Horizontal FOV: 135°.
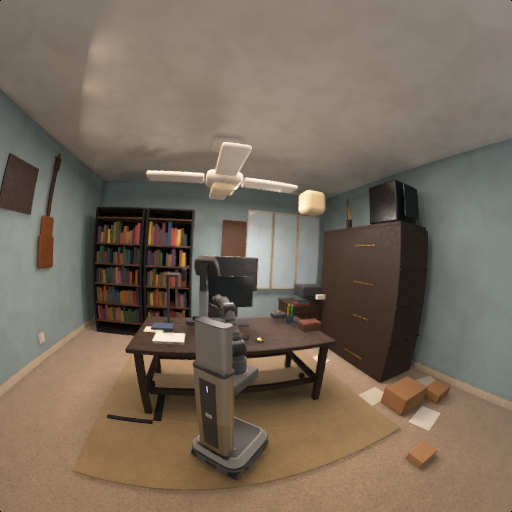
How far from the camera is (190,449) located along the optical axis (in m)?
1.161

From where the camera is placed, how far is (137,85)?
4.297 ft

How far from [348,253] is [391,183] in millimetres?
1207

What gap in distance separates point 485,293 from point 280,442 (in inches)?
105.33

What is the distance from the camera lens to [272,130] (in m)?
2.245

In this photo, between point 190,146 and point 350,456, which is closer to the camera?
point 350,456

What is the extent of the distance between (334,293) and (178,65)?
3552 mm

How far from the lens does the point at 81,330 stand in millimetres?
2909

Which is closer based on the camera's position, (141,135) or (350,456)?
(350,456)

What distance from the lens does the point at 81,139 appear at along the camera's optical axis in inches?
78.15

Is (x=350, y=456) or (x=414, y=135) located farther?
(x=414, y=135)

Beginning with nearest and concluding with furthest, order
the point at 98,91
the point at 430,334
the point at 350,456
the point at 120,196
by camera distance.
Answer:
the point at 350,456
the point at 98,91
the point at 430,334
the point at 120,196

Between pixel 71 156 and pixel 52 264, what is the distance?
1689 mm

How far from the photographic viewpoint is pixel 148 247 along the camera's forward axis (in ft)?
11.428

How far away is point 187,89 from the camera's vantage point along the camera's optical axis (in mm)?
1488

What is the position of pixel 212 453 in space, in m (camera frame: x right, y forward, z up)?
(-0.289, 1.004, -1.311)

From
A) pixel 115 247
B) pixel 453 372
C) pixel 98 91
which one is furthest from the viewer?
pixel 115 247

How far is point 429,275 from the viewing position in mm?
2343

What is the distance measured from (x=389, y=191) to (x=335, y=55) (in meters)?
1.934

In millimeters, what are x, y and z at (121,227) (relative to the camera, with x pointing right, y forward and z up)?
(-2401, 3358, 509)

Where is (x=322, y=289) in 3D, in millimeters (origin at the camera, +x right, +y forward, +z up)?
(1173, 3690, -591)

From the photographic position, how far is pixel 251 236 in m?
4.562

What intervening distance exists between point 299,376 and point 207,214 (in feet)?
11.495
